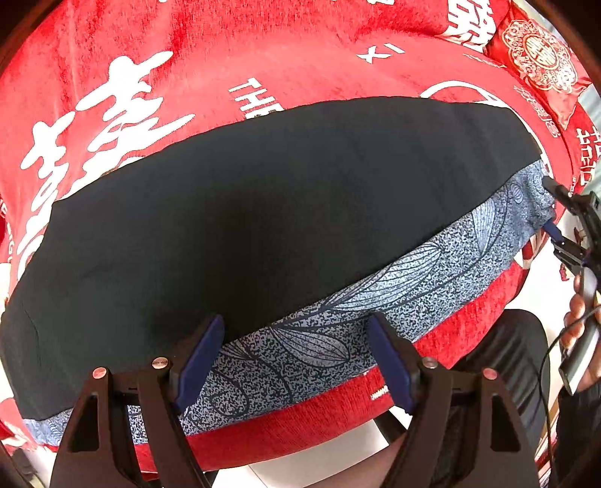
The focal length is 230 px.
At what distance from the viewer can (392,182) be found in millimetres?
120

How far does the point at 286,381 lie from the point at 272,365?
12 millimetres

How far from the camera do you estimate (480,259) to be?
0.396 feet

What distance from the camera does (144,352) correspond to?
0.331 ft

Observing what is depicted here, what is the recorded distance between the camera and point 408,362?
70mm

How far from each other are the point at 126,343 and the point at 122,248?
58 millimetres

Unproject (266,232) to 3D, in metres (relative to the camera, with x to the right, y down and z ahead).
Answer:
(-0.015, -0.011, 0.114)

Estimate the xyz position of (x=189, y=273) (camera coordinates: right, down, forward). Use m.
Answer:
(-0.055, 0.010, 0.111)

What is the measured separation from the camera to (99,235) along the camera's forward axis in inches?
4.51

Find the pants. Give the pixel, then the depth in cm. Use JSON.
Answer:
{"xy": [263, 210], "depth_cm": 11.6}

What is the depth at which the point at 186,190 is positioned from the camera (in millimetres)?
119

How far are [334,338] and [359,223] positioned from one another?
60 mm

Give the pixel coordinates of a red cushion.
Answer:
(541, 56)

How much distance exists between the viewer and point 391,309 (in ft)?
0.363

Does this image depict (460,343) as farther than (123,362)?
Yes

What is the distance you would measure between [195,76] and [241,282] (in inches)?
11.85

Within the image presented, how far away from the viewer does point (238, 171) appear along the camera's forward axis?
120 millimetres

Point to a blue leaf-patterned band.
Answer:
(413, 278)

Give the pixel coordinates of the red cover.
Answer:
[263, 56]
